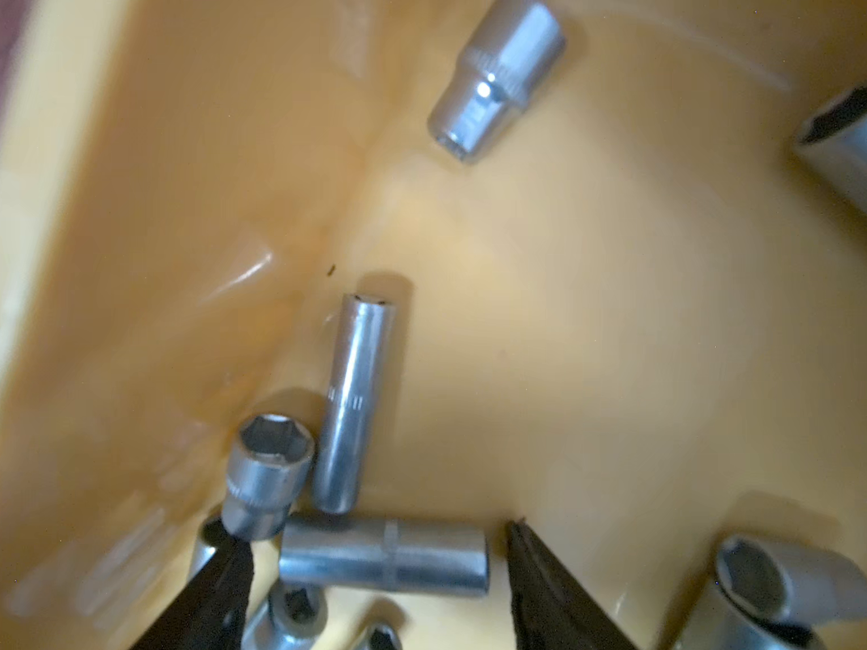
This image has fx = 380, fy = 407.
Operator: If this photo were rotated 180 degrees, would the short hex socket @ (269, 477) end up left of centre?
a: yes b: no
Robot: b
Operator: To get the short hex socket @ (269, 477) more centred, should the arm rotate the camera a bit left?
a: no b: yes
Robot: b
